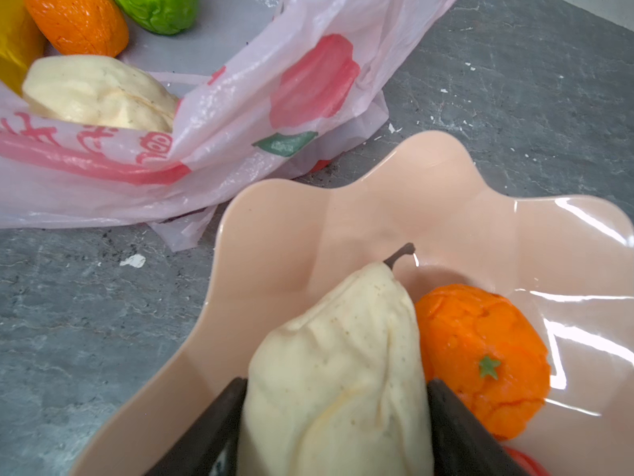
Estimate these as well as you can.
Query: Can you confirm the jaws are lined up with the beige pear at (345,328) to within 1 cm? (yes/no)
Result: No
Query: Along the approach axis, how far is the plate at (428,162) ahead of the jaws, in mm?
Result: 77 mm
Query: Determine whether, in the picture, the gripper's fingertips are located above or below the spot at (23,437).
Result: Above
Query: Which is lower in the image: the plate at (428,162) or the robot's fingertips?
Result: The robot's fingertips
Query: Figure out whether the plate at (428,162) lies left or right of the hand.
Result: Right
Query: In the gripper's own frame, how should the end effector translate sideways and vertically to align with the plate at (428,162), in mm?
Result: 48 mm right, 57 mm up
